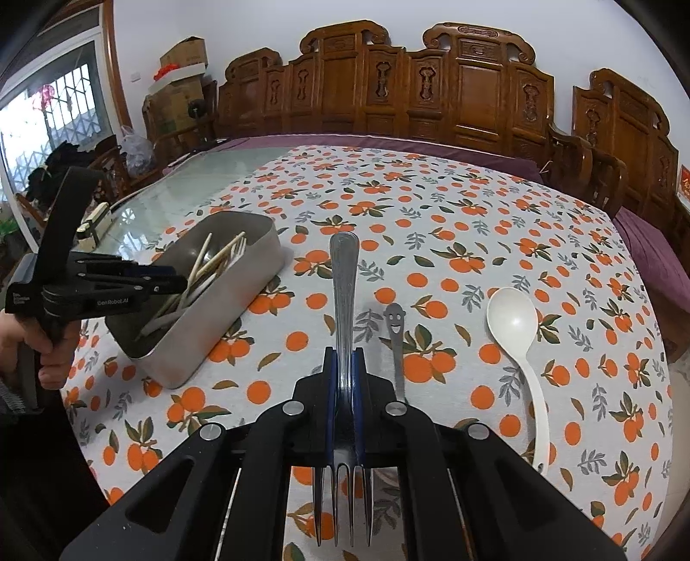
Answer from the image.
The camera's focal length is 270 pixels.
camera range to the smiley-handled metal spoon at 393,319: 0.237 m.
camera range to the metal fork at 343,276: 0.154 m.
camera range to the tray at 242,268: 0.241 m.
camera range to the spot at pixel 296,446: 0.066 m.
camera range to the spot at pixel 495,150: 0.906 m.
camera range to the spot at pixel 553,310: 0.221 m.
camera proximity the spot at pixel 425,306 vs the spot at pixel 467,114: The spot at pixel 425,306.
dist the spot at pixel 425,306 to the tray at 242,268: 0.179 m.
